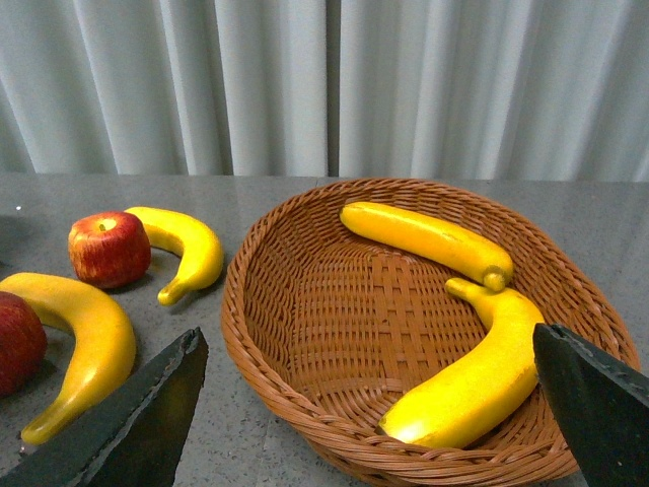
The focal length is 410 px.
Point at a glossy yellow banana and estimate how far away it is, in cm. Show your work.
Location: (440, 240)
Edge pixels: (347, 204), (513, 273)
Span in pixels = sqrt((513 - 347)^2 + (273 - 204)^2) = 180 px
Physical span: about 17.3 cm
Distance from the camera = focal length * physical span / span in pixels = 410 * 17.3 / 180 = 39.4 cm
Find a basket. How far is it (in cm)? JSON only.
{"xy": [339, 320], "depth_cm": 32.5}
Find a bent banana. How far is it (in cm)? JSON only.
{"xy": [464, 400], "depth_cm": 21.7}
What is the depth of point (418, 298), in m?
0.350
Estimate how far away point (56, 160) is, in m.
0.659
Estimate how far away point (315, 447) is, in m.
0.205
